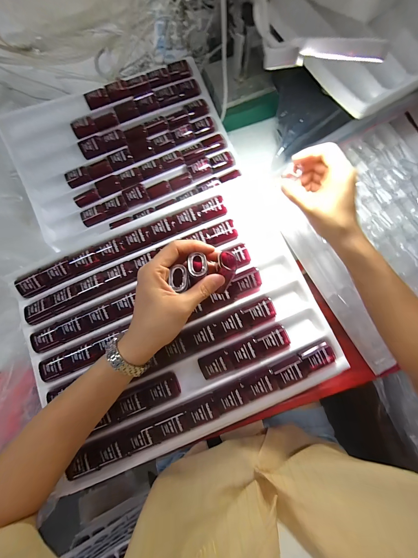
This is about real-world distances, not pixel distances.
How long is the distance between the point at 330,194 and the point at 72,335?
1.224 feet

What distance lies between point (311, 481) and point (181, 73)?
67.6 centimetres

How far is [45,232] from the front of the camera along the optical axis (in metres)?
0.428

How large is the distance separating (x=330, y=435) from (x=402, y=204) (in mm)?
459

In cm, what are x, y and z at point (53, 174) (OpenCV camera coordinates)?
(-31.1, -20.8, 46.3)

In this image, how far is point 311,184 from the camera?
1.035 feet

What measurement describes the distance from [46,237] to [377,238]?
0.606m

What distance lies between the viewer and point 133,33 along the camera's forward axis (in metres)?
0.515

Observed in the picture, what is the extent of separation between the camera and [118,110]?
44.0 cm

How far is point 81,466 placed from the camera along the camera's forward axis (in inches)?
11.31

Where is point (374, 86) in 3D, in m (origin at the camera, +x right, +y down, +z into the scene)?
(0.241, -0.280, 0.337)

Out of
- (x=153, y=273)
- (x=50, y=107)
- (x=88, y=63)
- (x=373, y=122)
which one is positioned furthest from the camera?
(x=88, y=63)

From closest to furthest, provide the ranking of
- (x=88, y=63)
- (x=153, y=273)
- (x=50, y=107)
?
(x=153, y=273) < (x=50, y=107) < (x=88, y=63)

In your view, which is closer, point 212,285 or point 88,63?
point 212,285

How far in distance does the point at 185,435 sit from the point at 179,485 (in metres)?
0.057

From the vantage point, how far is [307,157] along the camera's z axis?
0.285 metres

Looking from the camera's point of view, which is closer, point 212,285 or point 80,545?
point 212,285

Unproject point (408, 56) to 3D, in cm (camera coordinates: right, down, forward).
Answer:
(29.2, -32.5, 33.9)

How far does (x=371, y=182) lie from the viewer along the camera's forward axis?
1.446ft

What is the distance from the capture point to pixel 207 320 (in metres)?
0.308

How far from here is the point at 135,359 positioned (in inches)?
8.68

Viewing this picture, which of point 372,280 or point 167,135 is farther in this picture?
point 167,135

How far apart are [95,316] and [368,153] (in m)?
0.572
